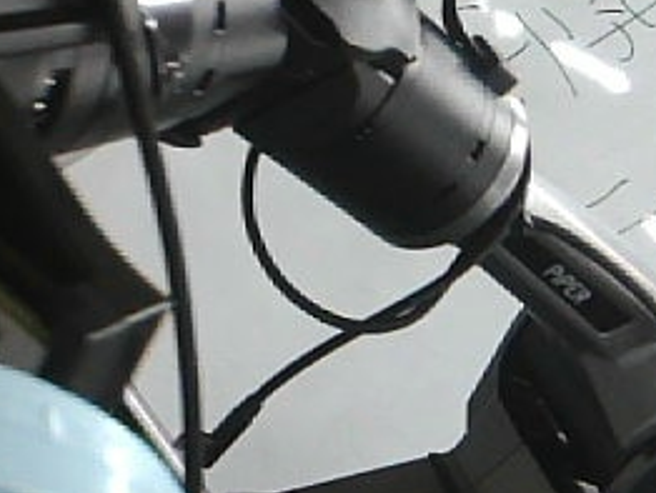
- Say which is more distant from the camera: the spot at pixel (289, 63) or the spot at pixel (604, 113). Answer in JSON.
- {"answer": "spot at pixel (604, 113)"}
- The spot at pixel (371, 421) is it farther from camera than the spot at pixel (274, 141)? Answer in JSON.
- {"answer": true}
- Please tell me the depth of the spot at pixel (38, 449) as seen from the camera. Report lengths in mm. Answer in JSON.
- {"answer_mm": 84}
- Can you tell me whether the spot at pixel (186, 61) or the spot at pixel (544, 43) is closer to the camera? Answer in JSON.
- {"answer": "spot at pixel (186, 61)"}
